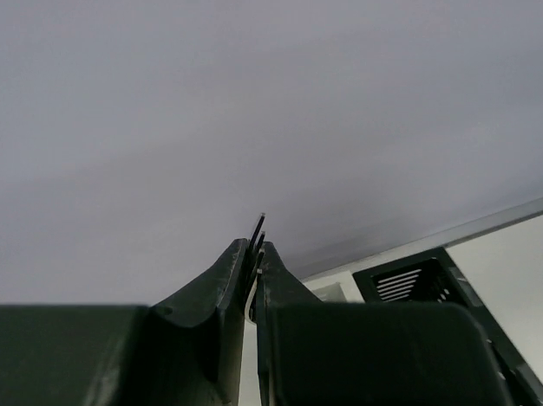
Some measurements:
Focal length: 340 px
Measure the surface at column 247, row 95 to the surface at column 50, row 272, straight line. 26.6 cm
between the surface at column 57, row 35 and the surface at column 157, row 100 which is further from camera the surface at column 157, row 100
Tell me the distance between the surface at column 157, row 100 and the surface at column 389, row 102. 20.7 cm
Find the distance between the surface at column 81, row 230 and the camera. 31.2 cm
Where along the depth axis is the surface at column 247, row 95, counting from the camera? 26.7 cm
